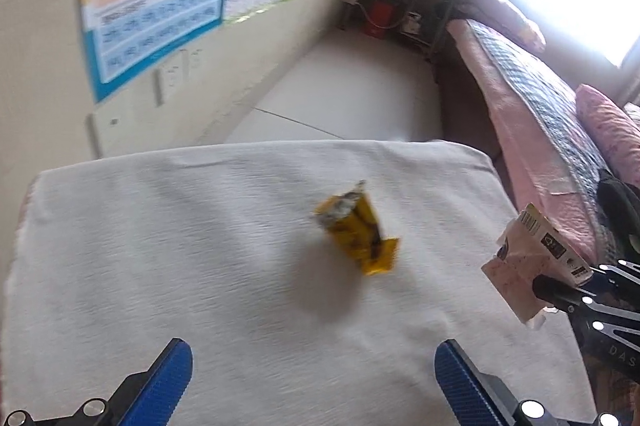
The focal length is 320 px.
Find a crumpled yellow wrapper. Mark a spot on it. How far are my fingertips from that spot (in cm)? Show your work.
Where the fingertips would meet: at (313, 340), depth ≈ 13.1 cm
Crumpled yellow wrapper: at (357, 233), depth ≈ 23.2 cm
Ahead = object depth - fingertip depth = 23.2 - 13.1 = 10.1 cm
Right of the fingertips ≈ 3.2 cm
Down from the fingertips ≈ -5.3 cm
Distance = √(ahead² + right² + down²) = √(10.1² + 3.2² + (-5.3)²) = 11.8 cm
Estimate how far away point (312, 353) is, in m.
0.20
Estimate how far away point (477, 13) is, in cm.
125.7
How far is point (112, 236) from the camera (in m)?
0.20
